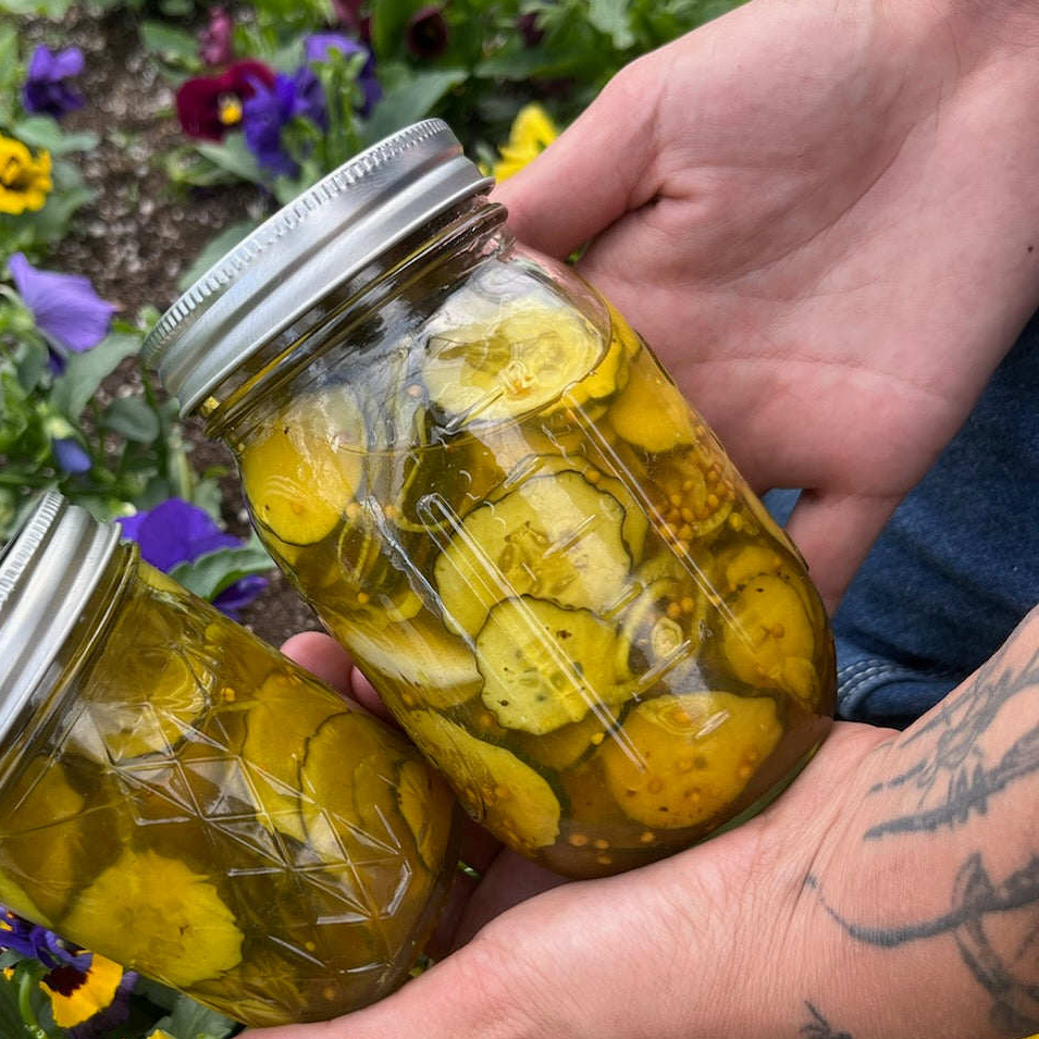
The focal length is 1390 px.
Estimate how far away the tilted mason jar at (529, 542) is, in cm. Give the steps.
Edges: (286, 204), (748, 818)
True size ≈ 13.2 cm
Apparent size = √((748 - 286)² + (818 - 204)²) = 768 px
Distance = focal length × true size / apparent size = 1390 × 13.2 / 768 = 23.9 cm
